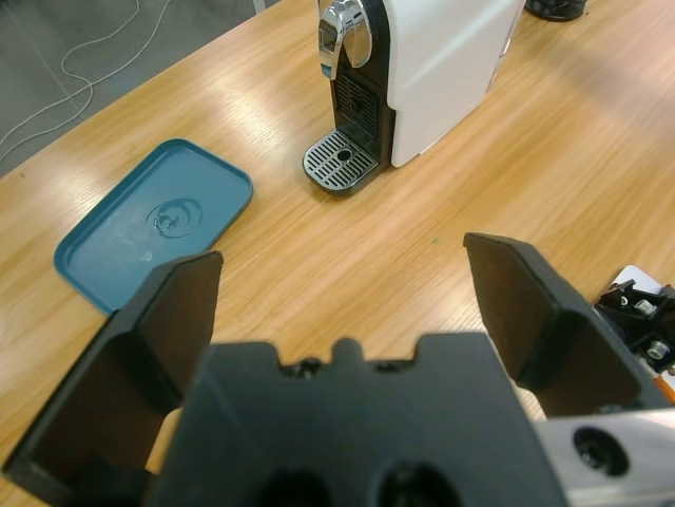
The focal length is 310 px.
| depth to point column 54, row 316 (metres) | 0.372 |
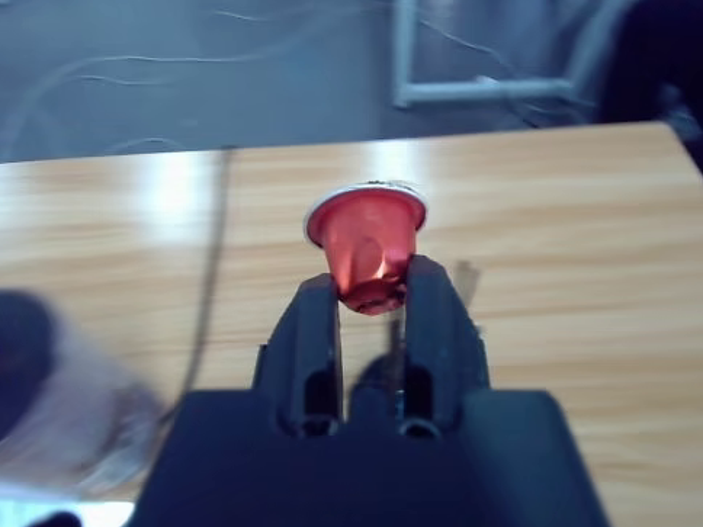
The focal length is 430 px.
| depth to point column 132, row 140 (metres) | 1.772 |
